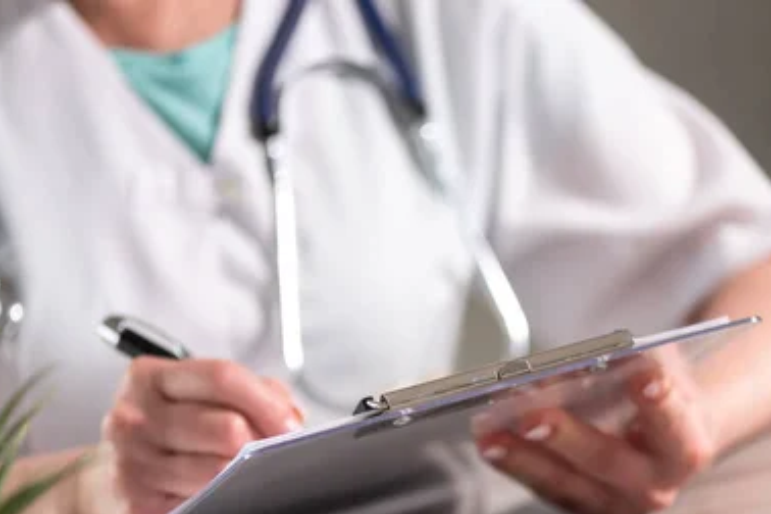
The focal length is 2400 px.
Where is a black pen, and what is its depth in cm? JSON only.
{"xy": [139, 339], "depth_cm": 108.5}
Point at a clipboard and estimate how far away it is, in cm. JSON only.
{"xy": [386, 457], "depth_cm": 98.6}
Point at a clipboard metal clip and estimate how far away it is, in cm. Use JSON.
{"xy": [494, 374], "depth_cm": 91.3}
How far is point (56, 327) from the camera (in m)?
1.322
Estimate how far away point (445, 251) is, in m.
1.429
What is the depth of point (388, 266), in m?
1.394
